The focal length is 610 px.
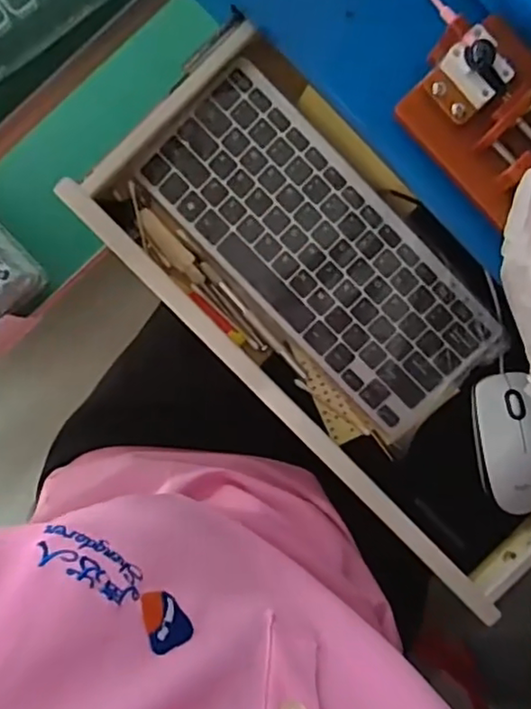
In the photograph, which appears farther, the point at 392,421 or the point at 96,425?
the point at 96,425

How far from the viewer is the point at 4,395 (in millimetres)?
1045

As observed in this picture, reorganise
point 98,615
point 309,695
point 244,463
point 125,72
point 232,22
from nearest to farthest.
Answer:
point 98,615 < point 309,695 < point 232,22 < point 244,463 < point 125,72

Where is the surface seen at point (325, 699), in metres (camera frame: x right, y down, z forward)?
(0.028, 0.160, 0.280)

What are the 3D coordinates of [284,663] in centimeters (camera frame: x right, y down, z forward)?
(0.9, 14.2, 28.0)

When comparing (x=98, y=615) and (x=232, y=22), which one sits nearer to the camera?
(x=98, y=615)

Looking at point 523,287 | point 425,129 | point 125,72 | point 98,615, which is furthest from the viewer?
point 125,72

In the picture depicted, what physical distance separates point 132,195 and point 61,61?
0.426ft

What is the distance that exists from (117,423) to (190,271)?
0.542 ft

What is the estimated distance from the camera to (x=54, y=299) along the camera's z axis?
0.916 meters

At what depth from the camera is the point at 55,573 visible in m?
0.229

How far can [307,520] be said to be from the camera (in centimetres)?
44.7

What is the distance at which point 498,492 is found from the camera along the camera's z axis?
444 mm

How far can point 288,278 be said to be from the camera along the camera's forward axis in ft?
1.514

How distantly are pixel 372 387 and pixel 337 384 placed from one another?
2.7cm

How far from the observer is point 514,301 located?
1.133 ft

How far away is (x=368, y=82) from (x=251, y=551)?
319 millimetres

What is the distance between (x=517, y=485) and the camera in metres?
0.438

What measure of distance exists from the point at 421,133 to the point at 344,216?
87 millimetres

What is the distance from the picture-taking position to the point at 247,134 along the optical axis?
45.5 centimetres

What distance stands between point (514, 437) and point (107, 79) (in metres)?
0.657

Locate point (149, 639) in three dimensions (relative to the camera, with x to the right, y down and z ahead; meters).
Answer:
(-0.045, 0.111, 0.240)

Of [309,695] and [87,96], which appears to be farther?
[87,96]
